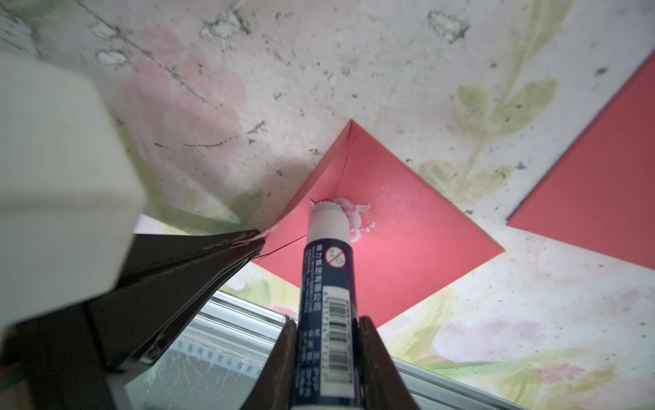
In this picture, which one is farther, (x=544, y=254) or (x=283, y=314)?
(x=283, y=314)

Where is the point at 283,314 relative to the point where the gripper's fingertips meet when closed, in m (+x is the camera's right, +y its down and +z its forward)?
(-0.035, 0.040, 0.099)

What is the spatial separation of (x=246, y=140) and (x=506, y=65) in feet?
0.37

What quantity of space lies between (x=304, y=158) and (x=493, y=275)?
13.1cm

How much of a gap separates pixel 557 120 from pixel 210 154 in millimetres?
156

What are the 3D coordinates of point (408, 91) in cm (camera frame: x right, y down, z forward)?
(3.4, -4.1, 9.3)

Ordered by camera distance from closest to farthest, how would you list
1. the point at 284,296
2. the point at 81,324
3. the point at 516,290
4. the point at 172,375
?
the point at 81,324, the point at 516,290, the point at 284,296, the point at 172,375

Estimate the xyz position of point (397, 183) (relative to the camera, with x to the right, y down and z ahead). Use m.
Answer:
(0.037, -0.008, 0.115)

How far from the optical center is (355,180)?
117 mm

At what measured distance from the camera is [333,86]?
96mm

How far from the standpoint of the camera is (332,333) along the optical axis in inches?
3.23

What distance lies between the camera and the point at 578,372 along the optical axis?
18.0 centimetres

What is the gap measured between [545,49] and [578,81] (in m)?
0.02

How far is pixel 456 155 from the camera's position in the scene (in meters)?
0.10

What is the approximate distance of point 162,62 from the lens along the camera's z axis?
3.94 inches

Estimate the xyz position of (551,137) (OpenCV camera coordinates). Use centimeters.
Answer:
(9.4, -2.4, 9.5)

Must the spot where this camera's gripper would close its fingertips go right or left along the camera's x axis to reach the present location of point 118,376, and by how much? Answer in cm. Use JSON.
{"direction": "left", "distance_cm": 7.0}

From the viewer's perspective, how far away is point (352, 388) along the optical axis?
0.06 m

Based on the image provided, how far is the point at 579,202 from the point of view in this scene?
10.7 cm

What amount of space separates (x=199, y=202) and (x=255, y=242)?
4.3cm

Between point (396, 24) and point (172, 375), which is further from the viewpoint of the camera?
point (172, 375)

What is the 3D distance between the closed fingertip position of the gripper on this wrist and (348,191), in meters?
0.06

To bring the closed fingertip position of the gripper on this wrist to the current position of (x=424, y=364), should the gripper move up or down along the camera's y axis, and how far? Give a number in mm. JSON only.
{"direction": "down", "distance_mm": 86}

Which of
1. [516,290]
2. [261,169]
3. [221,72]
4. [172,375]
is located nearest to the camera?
[221,72]

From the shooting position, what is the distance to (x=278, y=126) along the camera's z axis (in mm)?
108

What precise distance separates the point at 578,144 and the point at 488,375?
7.90 inches
